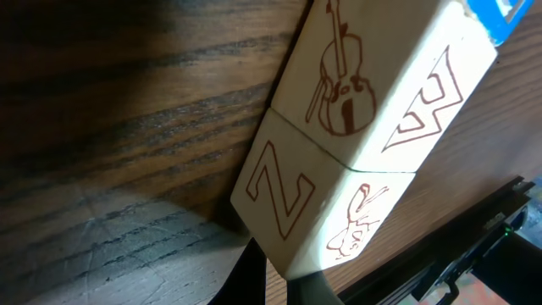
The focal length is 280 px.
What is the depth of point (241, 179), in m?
0.08
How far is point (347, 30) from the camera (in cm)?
5.4
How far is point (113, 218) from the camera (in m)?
0.06
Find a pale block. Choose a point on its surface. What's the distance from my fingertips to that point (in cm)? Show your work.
Where the fingertips would meet: pixel (269, 250), depth ≈ 9.5 cm
Pale block: pixel (313, 206), depth ≈ 5.9 cm
Ahead = object depth − fingertip depth = 5.9 − 9.5 = -3.6 cm
Right of the fingertips ≈ 1.0 cm
Down from the fingertips ≈ -2.2 cm
Distance = √(ahead² + right² + down²) = √((-3.6)² + 1.0² + (-2.2)²) = 4.3 cm
